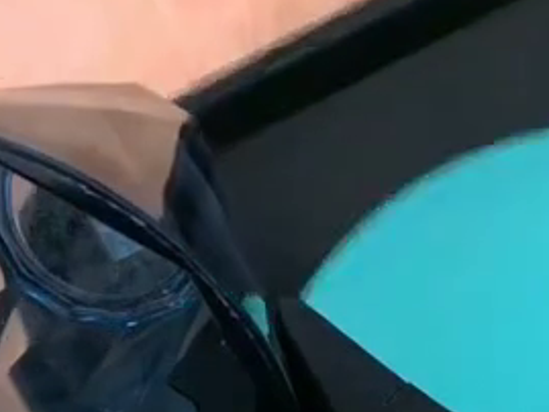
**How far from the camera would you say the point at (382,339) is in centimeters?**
23.7

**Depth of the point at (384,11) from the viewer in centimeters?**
25.7

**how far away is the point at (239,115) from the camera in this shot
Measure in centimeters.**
26.4

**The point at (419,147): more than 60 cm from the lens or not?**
no

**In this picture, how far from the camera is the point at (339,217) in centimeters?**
25.5

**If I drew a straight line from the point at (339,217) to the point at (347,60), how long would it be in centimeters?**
6.2

